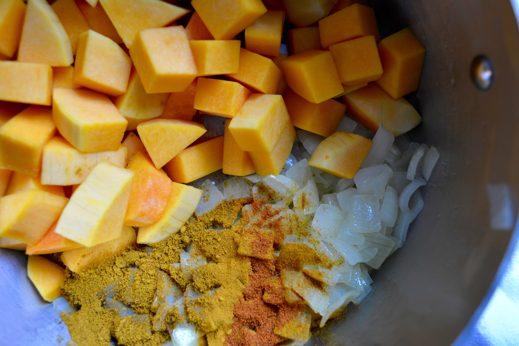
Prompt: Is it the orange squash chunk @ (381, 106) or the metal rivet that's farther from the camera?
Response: I'd go with the orange squash chunk.

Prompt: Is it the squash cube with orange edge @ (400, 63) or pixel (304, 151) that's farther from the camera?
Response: I'd go with pixel (304, 151).

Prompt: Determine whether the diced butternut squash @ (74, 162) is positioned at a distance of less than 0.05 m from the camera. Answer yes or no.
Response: No.

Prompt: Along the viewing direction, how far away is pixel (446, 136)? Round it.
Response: 0.14 m, roughly.

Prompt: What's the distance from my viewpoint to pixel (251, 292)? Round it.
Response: The depth is 0.14 m.

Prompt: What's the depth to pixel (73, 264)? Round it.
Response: Around 0.14 m.

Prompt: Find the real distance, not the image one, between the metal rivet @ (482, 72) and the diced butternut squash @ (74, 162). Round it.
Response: I'd say 0.14 m.

